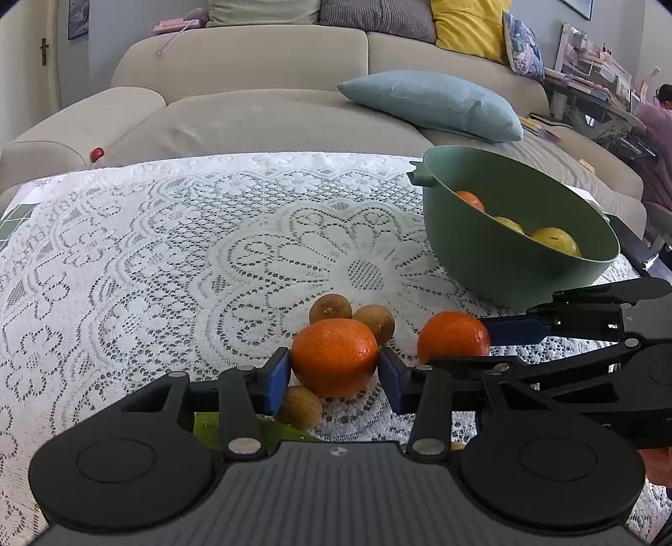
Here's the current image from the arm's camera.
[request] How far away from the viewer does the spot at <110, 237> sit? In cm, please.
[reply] Depth: 25.3 cm.
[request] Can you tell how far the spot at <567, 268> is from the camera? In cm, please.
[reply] Around 16.2 cm.
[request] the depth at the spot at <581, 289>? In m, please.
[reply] About 0.154 m from the camera.
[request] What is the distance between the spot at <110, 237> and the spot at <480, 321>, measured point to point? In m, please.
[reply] The distance is about 0.332 m.
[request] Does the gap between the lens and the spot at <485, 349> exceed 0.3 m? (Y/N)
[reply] N
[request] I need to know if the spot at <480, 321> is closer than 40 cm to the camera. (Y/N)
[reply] Y
